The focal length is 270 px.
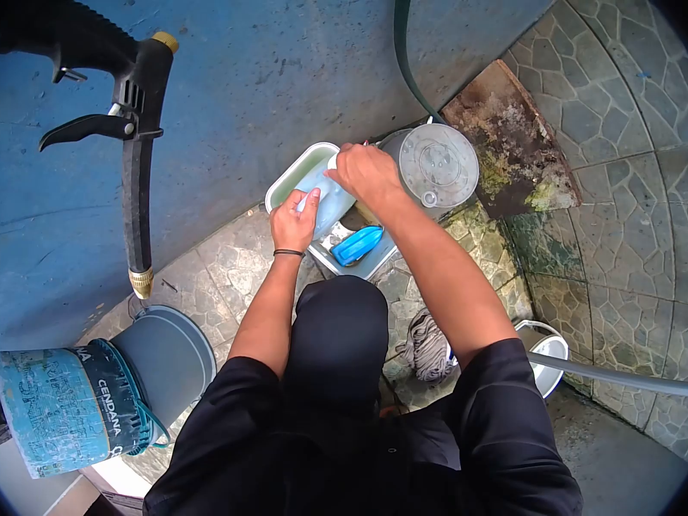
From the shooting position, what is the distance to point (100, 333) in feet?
2.310

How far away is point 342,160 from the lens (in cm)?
36.0

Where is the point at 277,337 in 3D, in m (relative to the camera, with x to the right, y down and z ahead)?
(-0.093, 0.112, 0.357)

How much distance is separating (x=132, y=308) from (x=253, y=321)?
2.355ft

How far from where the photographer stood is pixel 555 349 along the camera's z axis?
0.668 metres

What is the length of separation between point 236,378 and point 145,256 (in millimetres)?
205

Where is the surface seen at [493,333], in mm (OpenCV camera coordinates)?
(155, 77, 235)

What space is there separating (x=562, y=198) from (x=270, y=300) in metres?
0.645

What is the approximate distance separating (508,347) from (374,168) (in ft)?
0.897

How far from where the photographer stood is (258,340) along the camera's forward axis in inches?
13.44

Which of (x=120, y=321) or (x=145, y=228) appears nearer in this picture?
(x=145, y=228)

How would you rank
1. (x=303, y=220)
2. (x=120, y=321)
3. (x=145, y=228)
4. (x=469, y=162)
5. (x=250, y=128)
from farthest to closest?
1. (x=120, y=321)
2. (x=469, y=162)
3. (x=303, y=220)
4. (x=250, y=128)
5. (x=145, y=228)

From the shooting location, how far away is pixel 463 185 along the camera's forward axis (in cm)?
54.4

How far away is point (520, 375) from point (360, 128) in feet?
1.815

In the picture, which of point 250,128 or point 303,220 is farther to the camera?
point 303,220

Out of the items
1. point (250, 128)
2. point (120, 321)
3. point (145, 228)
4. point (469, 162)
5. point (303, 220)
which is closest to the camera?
point (145, 228)

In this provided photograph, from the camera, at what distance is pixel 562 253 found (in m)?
0.551

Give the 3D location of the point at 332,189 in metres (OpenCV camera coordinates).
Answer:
(-0.020, -0.120, 0.453)

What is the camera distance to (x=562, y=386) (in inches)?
27.34

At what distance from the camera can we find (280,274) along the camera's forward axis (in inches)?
15.98

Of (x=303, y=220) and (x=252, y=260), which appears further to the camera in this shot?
(x=252, y=260)

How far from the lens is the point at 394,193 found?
1.074 feet

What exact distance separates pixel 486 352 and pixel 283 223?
0.338 metres
